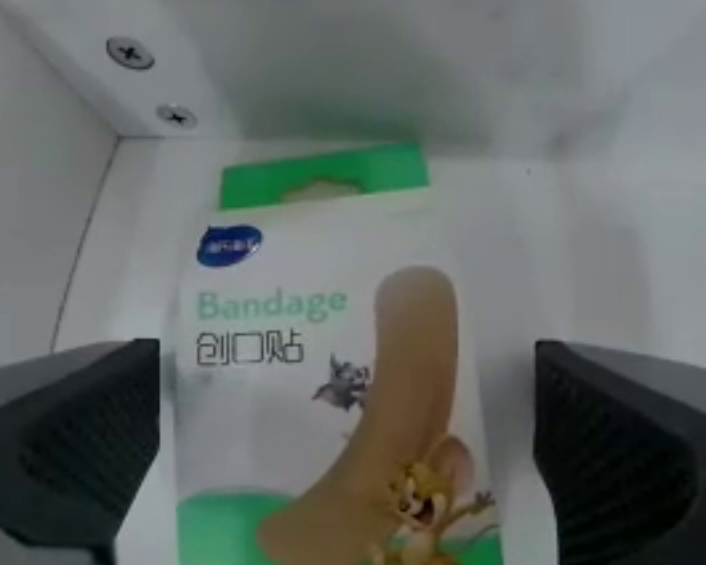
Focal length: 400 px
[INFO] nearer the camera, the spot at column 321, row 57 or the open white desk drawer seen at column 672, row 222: the spot at column 321, row 57
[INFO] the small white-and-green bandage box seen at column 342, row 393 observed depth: 11.5 cm
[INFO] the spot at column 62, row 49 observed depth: 9.4 cm
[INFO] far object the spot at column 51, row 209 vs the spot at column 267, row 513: the spot at column 51, row 209
